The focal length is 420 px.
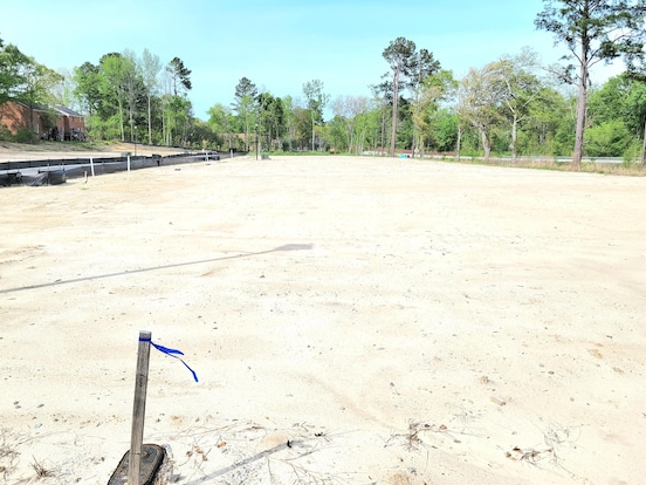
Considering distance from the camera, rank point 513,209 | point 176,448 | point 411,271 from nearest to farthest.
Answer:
point 176,448 < point 411,271 < point 513,209

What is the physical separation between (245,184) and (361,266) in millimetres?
12332

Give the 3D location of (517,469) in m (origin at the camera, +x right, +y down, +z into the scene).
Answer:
(1.03, 1.20, 2.30)

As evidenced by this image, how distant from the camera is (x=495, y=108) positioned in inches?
1655

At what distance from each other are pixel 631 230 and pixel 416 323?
6.98m

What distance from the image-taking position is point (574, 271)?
19.2 feet

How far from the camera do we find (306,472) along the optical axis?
2.19m

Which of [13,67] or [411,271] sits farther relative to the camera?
[13,67]

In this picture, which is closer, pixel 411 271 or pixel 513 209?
pixel 411 271

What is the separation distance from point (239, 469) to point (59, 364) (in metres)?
1.91

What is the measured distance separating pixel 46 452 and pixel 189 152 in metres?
51.9

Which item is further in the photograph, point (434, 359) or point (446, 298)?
point (446, 298)

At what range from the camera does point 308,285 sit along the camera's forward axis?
517 centimetres

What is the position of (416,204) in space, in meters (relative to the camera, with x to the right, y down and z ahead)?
(2.65, -1.10, 12.02)

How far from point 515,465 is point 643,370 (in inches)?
69.2

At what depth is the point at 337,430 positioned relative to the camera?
8.42 feet

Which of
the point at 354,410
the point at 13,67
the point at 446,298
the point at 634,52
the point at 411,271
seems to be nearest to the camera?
the point at 354,410

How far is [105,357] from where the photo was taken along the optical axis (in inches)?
132

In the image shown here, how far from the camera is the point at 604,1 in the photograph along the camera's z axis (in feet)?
86.7

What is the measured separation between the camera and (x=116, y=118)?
198 ft

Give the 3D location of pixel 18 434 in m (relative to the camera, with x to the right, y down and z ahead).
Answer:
(-1.76, 1.10, 2.42)

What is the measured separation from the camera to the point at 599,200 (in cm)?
1280

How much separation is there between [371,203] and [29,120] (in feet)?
167
